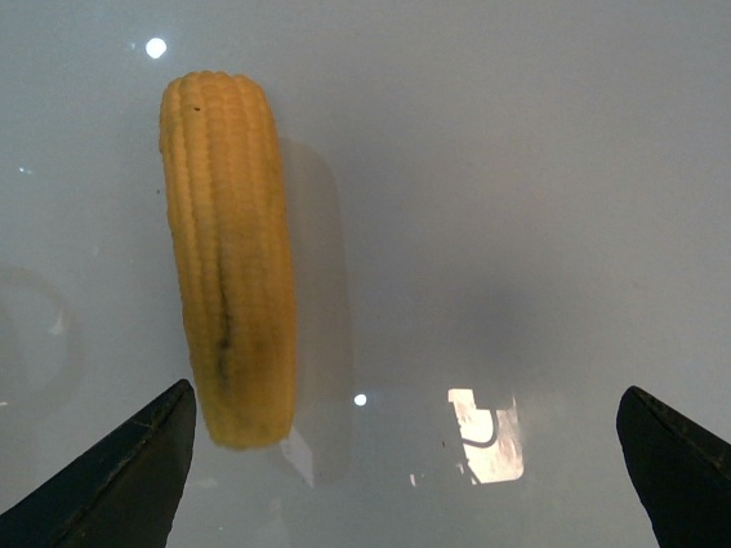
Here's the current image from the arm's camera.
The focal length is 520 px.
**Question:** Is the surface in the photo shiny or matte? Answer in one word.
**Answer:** Shiny

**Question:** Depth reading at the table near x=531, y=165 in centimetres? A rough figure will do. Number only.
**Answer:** 25

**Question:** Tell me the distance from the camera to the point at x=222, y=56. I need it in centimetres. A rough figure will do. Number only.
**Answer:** 26

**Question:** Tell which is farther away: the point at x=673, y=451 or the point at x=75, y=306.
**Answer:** point at x=75, y=306

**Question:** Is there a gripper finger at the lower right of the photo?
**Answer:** Yes, a dark gripper finger comes in at the lower right edge.

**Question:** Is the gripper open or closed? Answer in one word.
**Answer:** Open

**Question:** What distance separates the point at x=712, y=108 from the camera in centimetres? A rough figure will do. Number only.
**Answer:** 24

